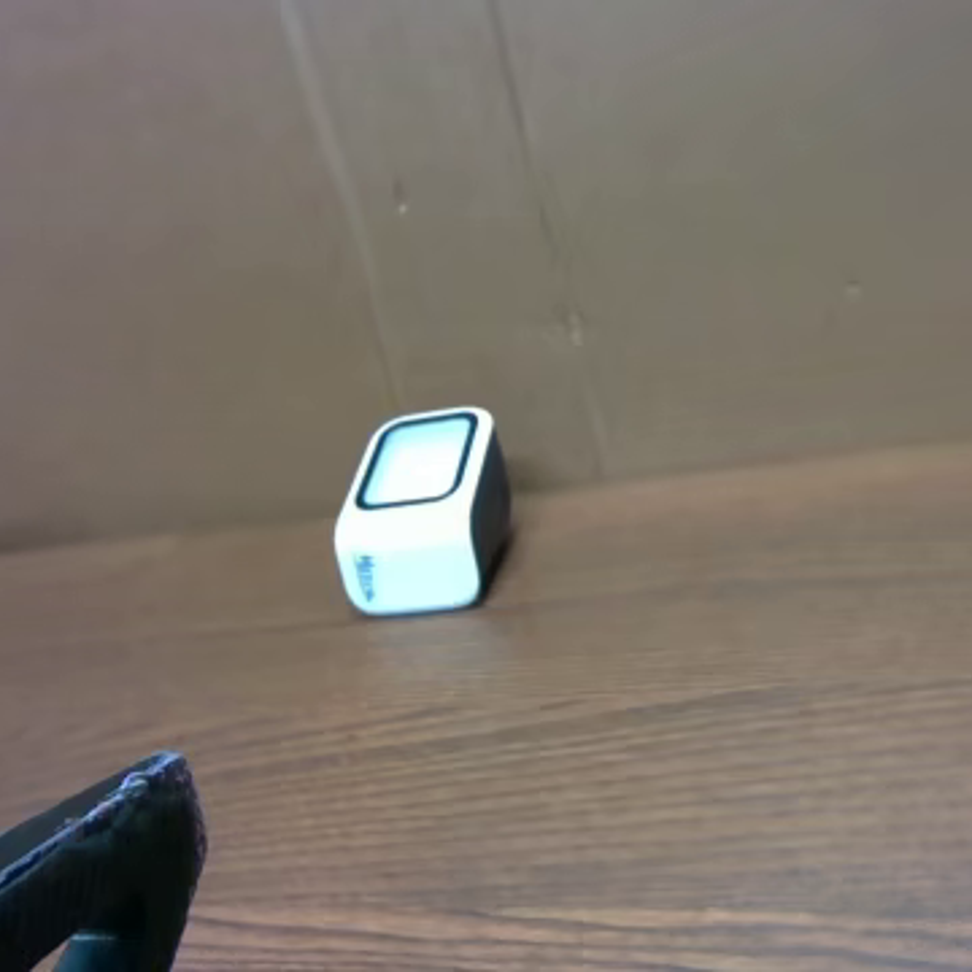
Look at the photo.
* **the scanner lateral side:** Left.
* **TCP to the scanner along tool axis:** 0.398 m.
